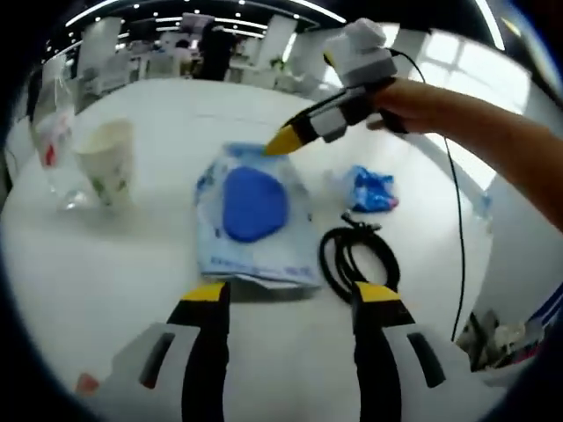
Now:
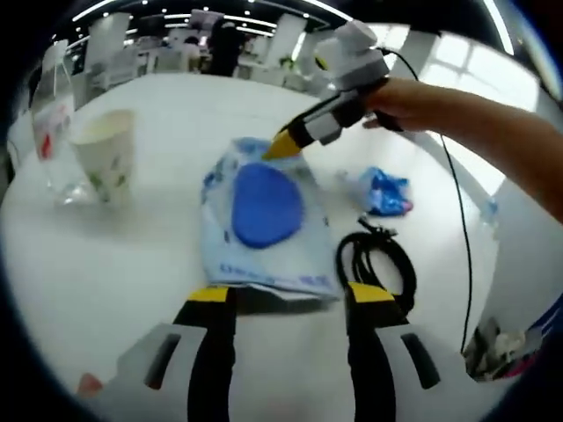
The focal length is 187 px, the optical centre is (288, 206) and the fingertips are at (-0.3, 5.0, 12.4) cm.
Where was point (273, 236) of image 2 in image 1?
[260, 232]
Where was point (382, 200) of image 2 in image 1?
[366, 197]
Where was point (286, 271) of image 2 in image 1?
[272, 263]
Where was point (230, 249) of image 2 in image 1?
[220, 244]
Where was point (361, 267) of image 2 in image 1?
[342, 260]
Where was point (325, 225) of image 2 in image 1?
[309, 221]
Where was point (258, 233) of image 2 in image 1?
[246, 229]
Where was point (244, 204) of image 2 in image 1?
[233, 204]
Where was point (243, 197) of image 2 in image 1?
[232, 198]
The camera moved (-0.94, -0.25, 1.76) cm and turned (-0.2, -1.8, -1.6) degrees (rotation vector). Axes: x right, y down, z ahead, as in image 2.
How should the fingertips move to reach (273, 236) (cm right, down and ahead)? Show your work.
Same point in image 1: (260, 232)
Lens distortion: small
With the camera's turn undone = (260, 232) rotated by (0.2, 1.8, 1.6) degrees = (265, 231)
Parallax in x = 265 − 273 = -8 px, too small to triangulate
Depth ≈ 16.0 cm
Right of the camera = (x − centre x) × depth / focal length = (273 − 288) × 16.0 / 187 = -1.3 cm
Down from the camera = (y − centre y) × depth / focal length = (236 − 206) × 16.0 / 187 = 2.6 cm
From the fingertips = (right, down, depth) − fingertips = (-1.3, 2.6, 16.0) − (-0.3, 5.0, 12.4) = (-1.0, -2.4, 3.6) cm
Between the fingers? no
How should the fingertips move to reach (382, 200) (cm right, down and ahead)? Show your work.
Same point in image 1: (366, 197)
Lens distortion: small
With the camera's turn undone = (366, 197) rotated by (0.2, 1.8, 1.6) degrees = (373, 199)
Parallax in x = 373 − 382 = -9 px, too small to triangulate
Depth ≈ 27.4 cm
Right of the camera ≈ 15.0 cm
Down from the camera ≈ -0.9 cm
From the fingertips = (right, down, depth) − fingertips = (15.0, -0.9, 27.4) − (-0.3, 5.0, 12.4) = (15.3, -5.9, 15.0) cm
Between the fingers? no
